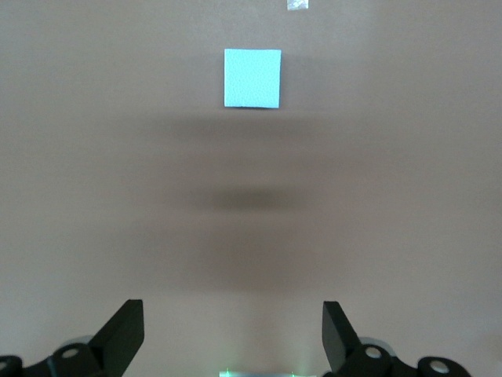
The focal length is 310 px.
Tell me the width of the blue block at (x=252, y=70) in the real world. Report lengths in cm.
around 6.0 cm
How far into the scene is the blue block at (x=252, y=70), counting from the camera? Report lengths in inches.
around 13.0 in
